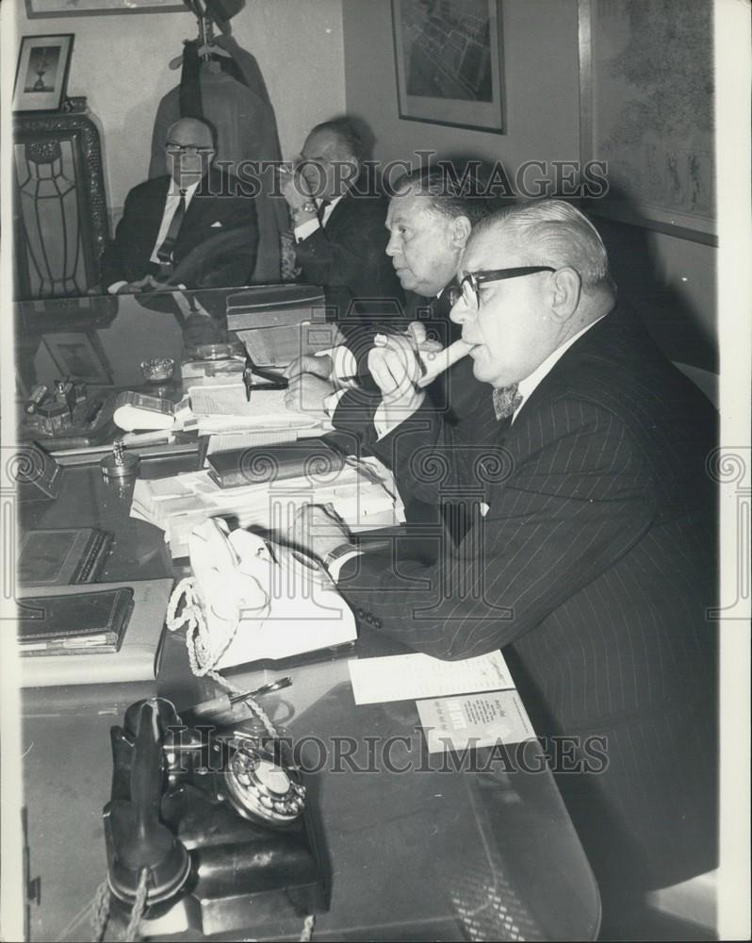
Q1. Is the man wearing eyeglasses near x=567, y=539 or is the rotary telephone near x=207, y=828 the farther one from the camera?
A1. The man wearing eyeglasses.

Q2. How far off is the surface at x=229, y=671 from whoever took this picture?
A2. 1.52 m.

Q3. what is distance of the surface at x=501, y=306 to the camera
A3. 1.64 m.

